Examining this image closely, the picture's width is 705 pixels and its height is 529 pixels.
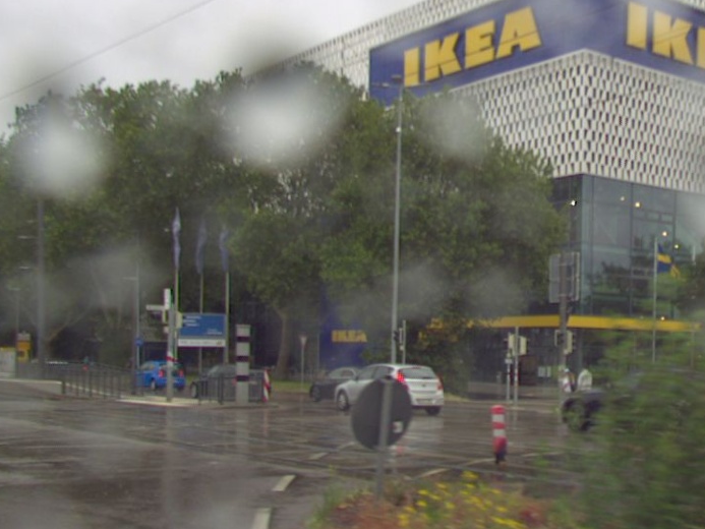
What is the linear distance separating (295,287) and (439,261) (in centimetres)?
1226

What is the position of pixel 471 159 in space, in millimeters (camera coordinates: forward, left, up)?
(55126, -6518, 5534)

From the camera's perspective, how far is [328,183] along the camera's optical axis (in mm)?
66245

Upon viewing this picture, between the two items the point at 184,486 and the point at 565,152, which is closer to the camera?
the point at 184,486

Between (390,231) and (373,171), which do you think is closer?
(390,231)

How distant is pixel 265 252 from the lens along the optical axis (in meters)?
61.9

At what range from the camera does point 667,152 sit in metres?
77.6

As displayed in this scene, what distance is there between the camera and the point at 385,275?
2077 inches

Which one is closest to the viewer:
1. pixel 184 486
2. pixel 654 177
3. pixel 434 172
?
pixel 184 486

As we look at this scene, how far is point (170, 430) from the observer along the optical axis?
112ft

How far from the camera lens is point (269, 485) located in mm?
12092

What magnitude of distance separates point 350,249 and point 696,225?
54.6m

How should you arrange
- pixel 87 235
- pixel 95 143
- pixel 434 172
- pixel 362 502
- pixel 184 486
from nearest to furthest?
pixel 362 502 < pixel 184 486 < pixel 434 172 < pixel 87 235 < pixel 95 143

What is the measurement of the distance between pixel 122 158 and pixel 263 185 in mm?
11323

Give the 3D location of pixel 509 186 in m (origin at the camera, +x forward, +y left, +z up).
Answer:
(54.93, -8.54, 4.09)

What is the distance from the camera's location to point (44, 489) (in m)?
12.1

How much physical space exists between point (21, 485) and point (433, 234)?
136 feet

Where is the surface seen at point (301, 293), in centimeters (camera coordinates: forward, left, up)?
(6204, 297, -175)

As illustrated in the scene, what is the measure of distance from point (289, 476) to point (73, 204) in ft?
182

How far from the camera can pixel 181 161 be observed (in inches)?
2661

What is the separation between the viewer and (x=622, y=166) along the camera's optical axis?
74.5 metres

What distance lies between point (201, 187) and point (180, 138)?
11.1 feet

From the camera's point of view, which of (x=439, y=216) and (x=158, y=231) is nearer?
(x=439, y=216)
